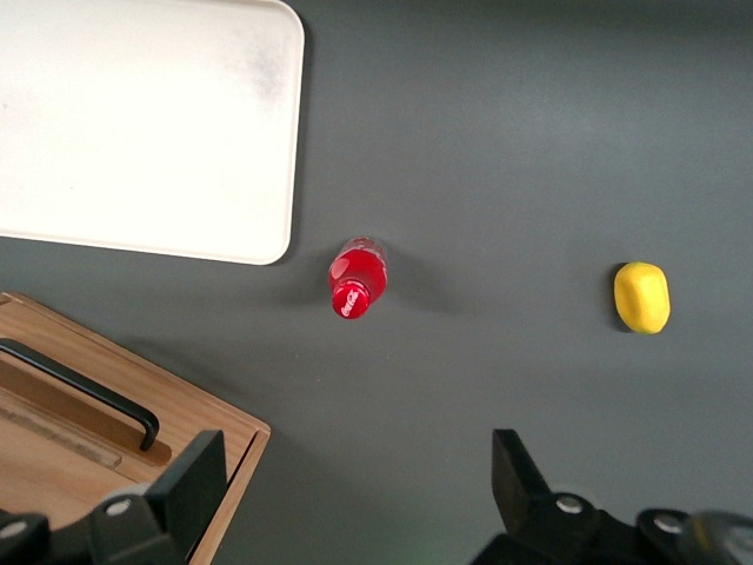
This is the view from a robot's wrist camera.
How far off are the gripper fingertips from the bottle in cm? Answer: 23.3 cm
